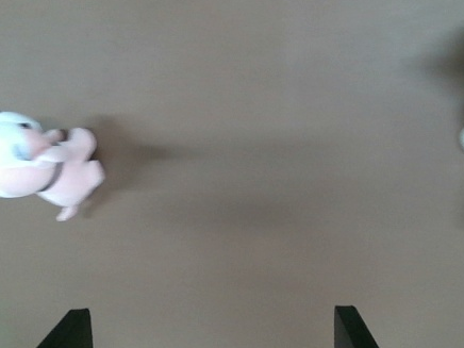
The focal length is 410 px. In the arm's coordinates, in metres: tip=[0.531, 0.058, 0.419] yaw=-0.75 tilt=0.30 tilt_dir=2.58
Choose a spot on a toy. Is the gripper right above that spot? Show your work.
Toy: at (15, 160)
Where the gripper would land: (318, 155)
Offset right in the image: about -0.353 m
Offset up in the image: about 0.010 m
Image right, in the arm's axes = (cos(yaw), sin(yaw)) = (cos(-0.75), sin(-0.75)) = (0.732, -0.682)
Image up, in the arm's axes = (-sin(yaw), cos(yaw)) = (0.682, 0.732)
Move = offset right * image right + offset up * image up = -0.353 * (0.732, -0.682) + 0.010 * (0.682, 0.732) = (-0.252, 0.248) m
Goal = tip + move = (0.531, 0.058) + (-0.252, 0.248) = (0.279, 0.306) m
Distance to move = sqrt((-0.252)^2 + 0.248^2) = 0.354 m
Lined up (within 0.02 m)? 0.354 >= 0.02, so no
